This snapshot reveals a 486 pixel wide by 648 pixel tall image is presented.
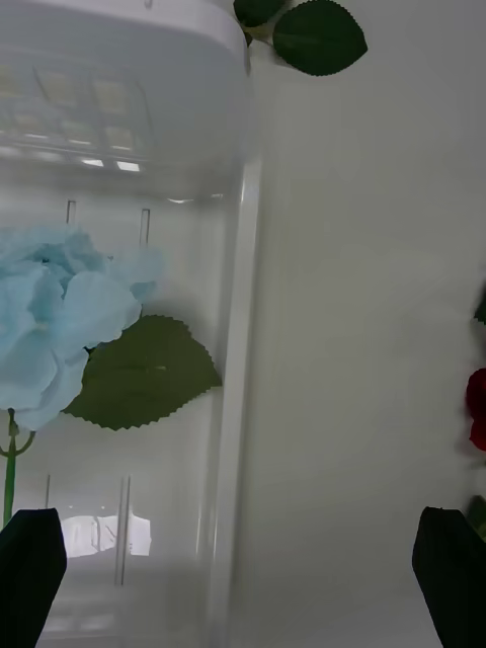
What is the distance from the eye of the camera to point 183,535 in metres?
0.276

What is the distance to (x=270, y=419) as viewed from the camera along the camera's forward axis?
0.289m

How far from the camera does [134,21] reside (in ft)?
0.523

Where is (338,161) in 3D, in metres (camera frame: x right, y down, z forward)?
(0.073, -0.122, 0.296)

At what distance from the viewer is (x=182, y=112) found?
213 millimetres

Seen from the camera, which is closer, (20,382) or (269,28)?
(20,382)

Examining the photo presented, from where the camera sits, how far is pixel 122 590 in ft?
0.878

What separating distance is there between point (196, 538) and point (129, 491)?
58 millimetres

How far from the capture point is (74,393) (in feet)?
0.503

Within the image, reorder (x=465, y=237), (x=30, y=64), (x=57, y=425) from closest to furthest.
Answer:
1. (x=30, y=64)
2. (x=57, y=425)
3. (x=465, y=237)

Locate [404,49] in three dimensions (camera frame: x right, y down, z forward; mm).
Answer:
(126, -213, 303)

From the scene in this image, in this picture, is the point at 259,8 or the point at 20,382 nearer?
the point at 20,382

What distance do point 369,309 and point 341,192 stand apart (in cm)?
9.0

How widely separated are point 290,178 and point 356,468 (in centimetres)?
22.2

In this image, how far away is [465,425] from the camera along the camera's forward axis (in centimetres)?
31.3

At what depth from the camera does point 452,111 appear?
31.0 cm

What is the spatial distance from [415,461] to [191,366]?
191mm

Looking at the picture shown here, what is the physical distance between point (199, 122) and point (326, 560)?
1.027 feet

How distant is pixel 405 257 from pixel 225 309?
0.148 metres

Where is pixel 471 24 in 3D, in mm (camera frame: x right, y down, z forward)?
(182, -238, 312)

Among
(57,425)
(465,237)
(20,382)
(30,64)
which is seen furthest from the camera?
(465,237)

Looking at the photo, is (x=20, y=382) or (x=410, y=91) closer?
(x=20, y=382)

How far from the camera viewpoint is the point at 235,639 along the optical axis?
286mm
